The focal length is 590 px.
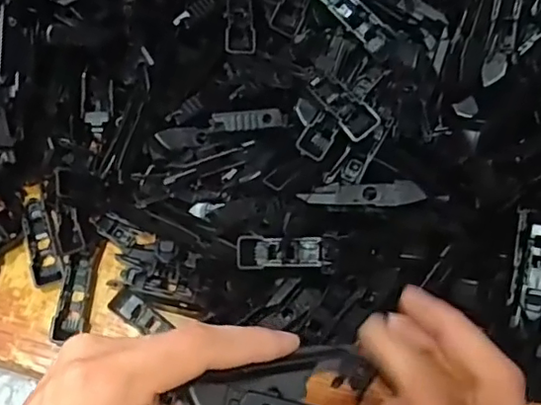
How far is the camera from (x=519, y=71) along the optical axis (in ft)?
1.163

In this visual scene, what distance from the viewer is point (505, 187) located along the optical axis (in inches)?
12.97

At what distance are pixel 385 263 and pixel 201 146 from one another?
13.0 centimetres

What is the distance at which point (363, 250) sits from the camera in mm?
329

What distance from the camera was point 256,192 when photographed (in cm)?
35.3

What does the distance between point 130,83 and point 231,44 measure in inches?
2.77

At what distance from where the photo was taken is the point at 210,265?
0.351 metres

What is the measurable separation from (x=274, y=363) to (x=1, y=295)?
0.220 meters

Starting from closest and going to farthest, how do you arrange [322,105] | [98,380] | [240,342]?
[98,380] < [240,342] < [322,105]

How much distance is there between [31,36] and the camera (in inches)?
13.54

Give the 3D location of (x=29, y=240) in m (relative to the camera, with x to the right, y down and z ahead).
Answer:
(-0.151, 0.024, 0.362)

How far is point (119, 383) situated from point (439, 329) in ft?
0.412

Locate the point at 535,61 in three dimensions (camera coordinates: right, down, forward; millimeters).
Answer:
(154, -82, 351)

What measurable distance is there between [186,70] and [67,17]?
0.084 meters

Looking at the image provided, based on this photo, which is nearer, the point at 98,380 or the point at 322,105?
the point at 98,380

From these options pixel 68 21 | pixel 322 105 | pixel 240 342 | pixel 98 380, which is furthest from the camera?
pixel 68 21

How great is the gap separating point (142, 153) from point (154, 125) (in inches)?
0.74

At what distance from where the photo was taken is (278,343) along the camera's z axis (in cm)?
21.8

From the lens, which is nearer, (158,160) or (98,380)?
(98,380)

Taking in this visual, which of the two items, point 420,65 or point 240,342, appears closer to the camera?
point 240,342

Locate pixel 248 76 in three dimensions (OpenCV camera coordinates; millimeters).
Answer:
(-13, -77, 360)

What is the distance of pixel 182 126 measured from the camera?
0.361 meters

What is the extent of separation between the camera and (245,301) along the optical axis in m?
0.345
